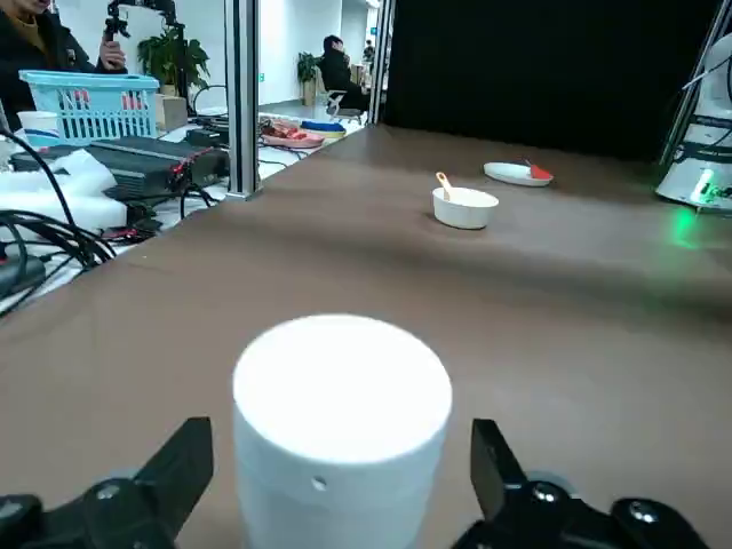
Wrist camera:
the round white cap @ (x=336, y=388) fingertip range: 4.8 centimetres
